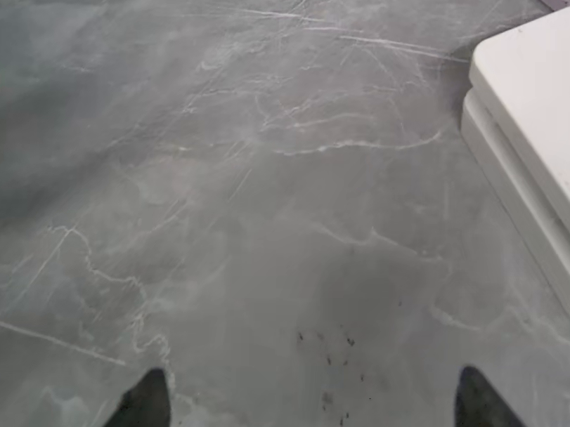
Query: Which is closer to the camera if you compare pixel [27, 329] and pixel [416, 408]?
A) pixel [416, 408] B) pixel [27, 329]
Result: A) pixel [416, 408]
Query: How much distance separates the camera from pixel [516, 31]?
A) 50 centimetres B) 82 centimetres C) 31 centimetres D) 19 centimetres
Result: D) 19 centimetres
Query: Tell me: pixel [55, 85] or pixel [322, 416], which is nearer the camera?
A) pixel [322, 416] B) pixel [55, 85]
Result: A) pixel [322, 416]
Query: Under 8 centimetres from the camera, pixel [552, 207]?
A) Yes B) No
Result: B) No
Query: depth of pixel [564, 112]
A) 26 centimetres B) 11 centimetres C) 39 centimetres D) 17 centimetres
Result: D) 17 centimetres
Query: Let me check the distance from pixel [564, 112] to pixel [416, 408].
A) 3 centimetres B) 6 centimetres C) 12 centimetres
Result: C) 12 centimetres
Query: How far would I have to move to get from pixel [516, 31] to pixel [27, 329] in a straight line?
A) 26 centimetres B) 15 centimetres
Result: A) 26 centimetres
